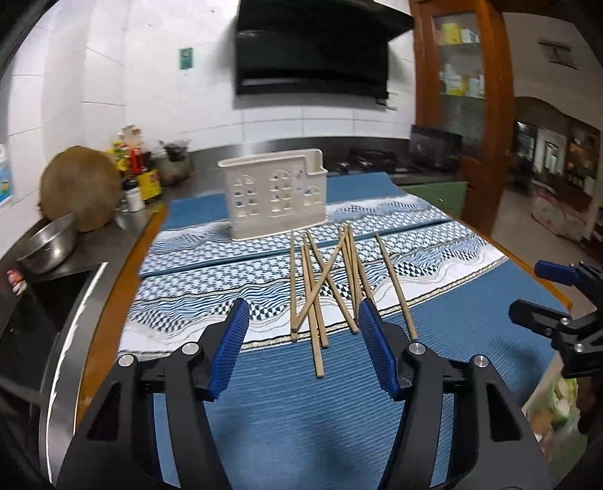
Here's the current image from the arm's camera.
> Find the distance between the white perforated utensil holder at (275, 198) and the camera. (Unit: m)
Around 0.407 metres.
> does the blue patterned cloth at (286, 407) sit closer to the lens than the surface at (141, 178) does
Yes.
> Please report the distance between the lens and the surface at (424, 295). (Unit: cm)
Around 28.9 centimetres.
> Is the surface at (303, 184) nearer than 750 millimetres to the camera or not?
Yes.
